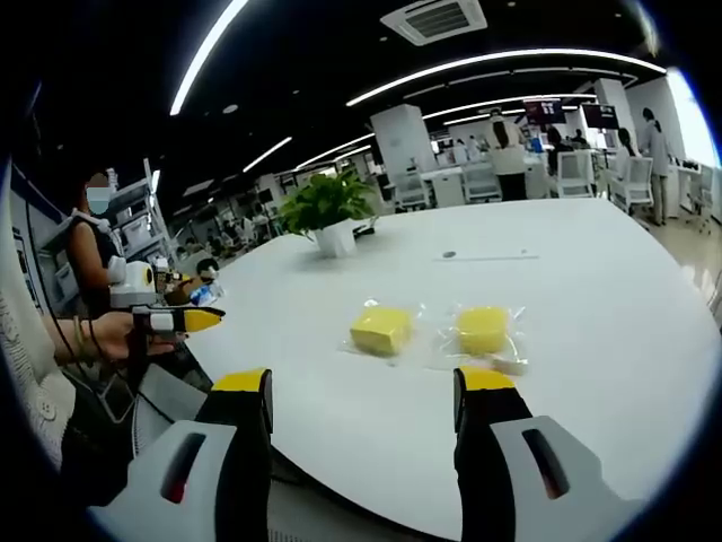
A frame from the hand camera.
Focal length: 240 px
depth from camera for the point at [454, 137]
(in feet) -> 16.4 ft.
What distance is the point at [221, 107] from the camera at in feet? -> 8.4 ft.
Given 10 ft, is the point at [235, 224] nearer the camera than that? -> Nope.
the depth at the point at [355, 330] in feet? -> 1.3 ft.
distance the point at [212, 107] and the point at [355, 330]
(in feet) -> 12.9 ft.
How much distance lies between the point at [203, 93] and the point at [454, 137], point to point in feet? -> 17.7 ft.
Need depth of the point at [212, 107] from the camera. (in feet) -> 8.0 ft.
